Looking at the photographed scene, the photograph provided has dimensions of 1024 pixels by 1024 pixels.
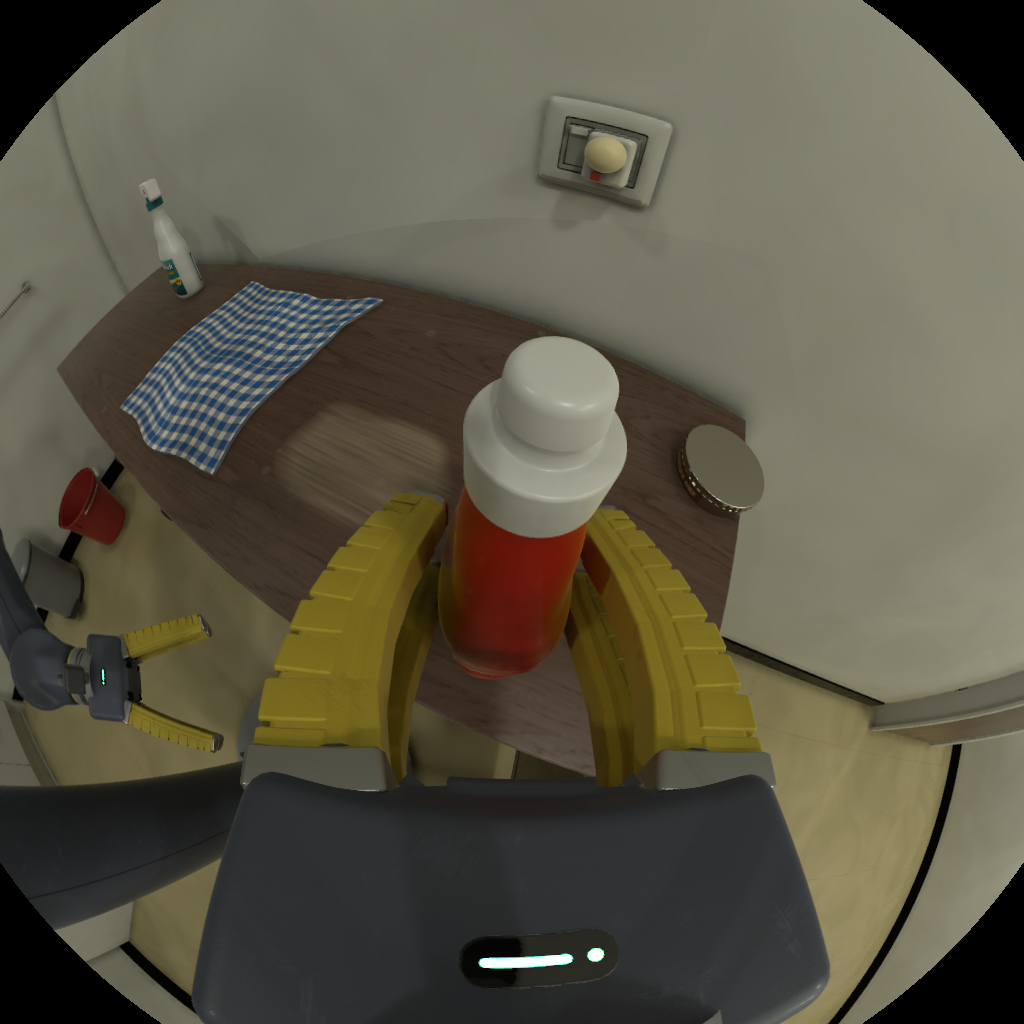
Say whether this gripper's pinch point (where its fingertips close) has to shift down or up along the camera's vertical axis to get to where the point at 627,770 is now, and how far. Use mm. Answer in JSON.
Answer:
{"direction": "down", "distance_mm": 49}

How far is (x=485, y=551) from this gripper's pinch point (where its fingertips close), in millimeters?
62

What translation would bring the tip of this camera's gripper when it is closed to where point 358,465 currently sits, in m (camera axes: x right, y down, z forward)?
(-0.135, -0.058, 0.167)

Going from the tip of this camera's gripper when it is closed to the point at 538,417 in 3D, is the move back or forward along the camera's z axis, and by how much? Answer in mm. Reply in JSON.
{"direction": "back", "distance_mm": 95}

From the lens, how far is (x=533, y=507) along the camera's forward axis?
0.06 m

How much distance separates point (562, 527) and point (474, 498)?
18 mm

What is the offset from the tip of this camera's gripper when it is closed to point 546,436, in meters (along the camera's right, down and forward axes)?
(0.007, -0.028, -0.092)

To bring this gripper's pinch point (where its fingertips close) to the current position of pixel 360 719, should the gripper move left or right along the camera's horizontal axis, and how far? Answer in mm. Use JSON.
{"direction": "left", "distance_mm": 25}

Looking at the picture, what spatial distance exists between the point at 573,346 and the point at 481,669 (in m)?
0.11

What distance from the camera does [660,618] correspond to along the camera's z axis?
8.7 cm

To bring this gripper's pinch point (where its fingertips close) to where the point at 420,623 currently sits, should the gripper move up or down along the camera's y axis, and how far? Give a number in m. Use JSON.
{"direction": "down", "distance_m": 0.021}

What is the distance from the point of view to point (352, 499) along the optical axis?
0.30 m

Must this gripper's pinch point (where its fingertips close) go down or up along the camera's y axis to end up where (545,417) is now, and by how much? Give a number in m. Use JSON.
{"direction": "up", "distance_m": 0.030}

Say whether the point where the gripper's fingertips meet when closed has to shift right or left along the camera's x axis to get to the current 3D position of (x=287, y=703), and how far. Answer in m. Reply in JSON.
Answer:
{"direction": "left", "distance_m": 0.038}

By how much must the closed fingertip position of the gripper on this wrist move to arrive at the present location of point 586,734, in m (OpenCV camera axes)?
(0.056, 0.144, 0.088)

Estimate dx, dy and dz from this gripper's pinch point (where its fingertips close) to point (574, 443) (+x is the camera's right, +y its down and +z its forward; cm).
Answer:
(1.2, -2.7, -9.1)

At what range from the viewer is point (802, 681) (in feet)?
3.30

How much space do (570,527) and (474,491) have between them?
0.064 ft

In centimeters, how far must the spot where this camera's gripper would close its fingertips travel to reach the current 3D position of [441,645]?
14.3

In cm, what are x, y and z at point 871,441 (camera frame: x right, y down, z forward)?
(45.7, -9.0, 31.3)
